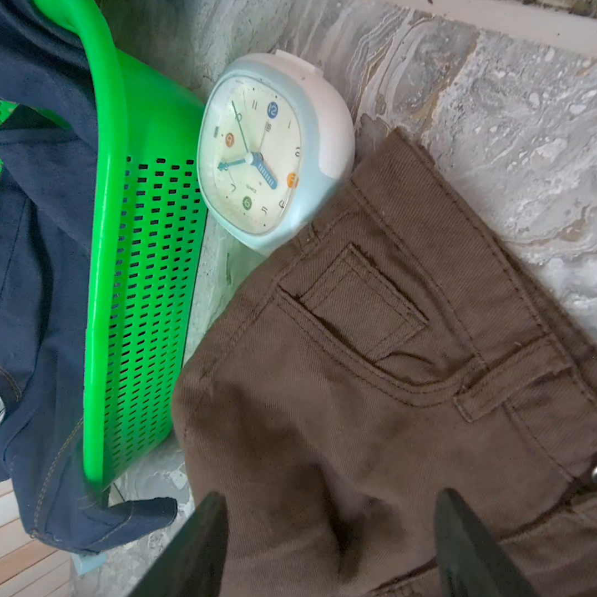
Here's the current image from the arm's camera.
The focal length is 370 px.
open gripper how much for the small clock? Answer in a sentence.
Measured across, the small clock comes to 91 mm.

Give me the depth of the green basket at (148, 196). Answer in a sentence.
By my estimate, the green basket at (148, 196) is 225 mm from the camera.

